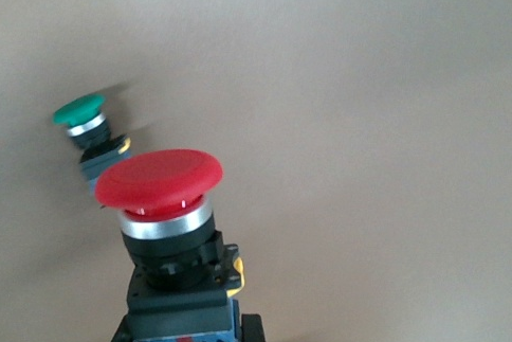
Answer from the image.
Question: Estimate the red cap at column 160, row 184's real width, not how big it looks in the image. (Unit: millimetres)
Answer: approx. 39 mm

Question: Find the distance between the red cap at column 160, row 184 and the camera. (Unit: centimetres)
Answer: approx. 11.8 cm

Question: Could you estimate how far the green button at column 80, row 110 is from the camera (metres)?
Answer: approx. 0.279 m

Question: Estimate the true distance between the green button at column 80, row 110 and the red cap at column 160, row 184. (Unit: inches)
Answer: approx. 7.3 in

